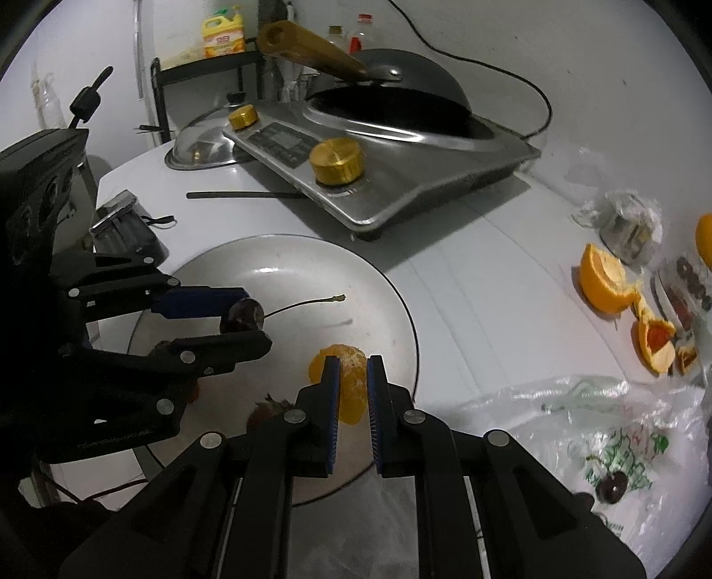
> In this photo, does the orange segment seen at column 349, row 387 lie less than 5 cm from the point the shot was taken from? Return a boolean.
False
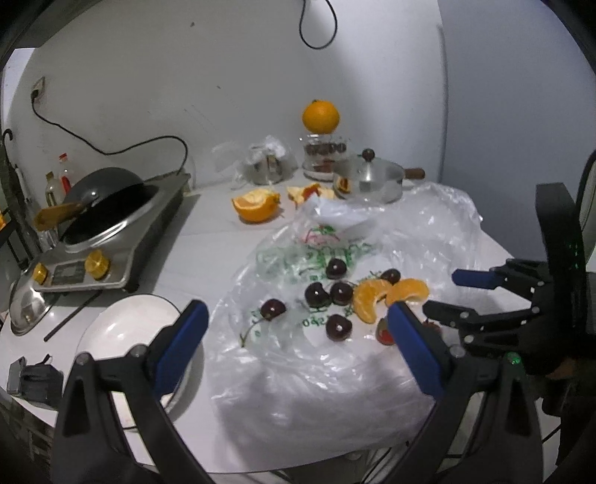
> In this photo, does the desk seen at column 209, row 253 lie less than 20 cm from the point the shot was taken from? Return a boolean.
False
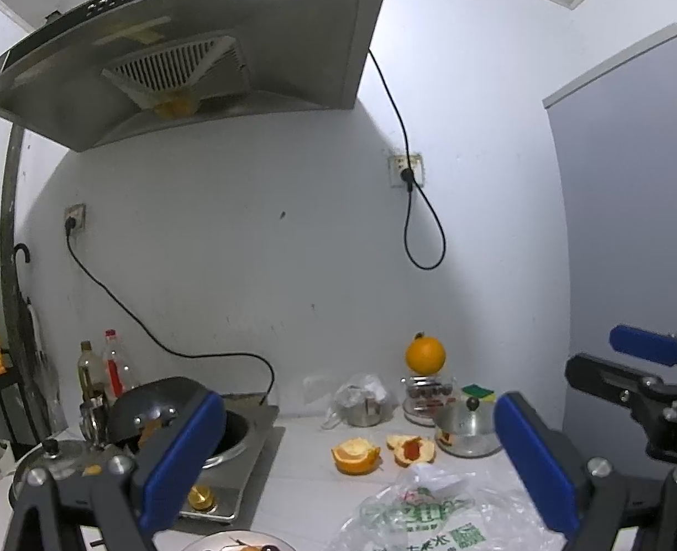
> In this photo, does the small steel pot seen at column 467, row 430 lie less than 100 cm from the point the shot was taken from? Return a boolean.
True
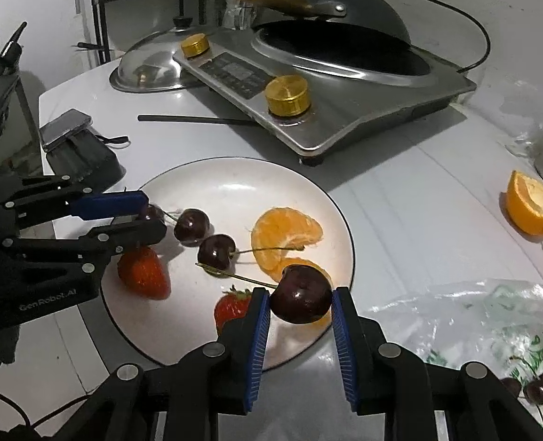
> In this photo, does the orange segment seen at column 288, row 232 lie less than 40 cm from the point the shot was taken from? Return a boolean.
True
